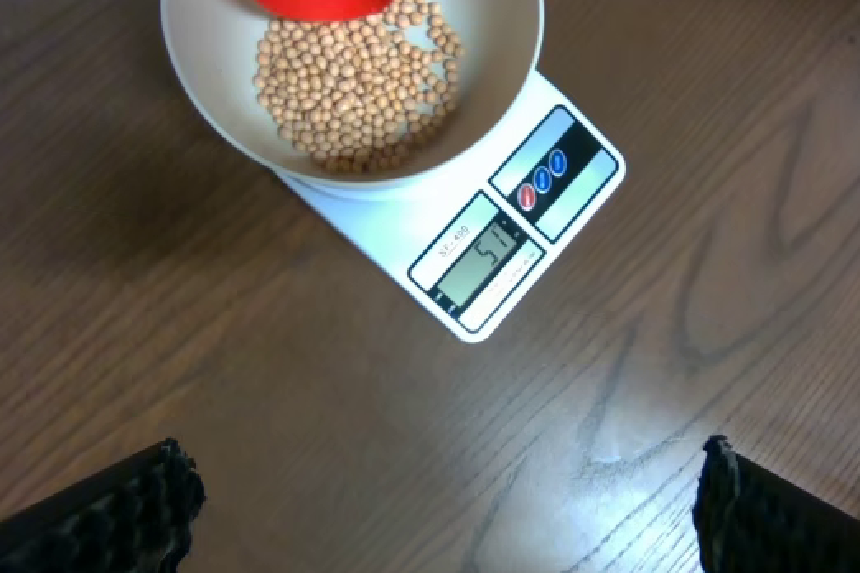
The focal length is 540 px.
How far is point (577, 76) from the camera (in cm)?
34.9
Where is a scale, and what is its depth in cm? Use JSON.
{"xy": [468, 239], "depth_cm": 31.4}
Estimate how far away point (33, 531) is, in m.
0.063
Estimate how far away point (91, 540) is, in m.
0.072
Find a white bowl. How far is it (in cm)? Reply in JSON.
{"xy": [215, 25], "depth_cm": 25.4}
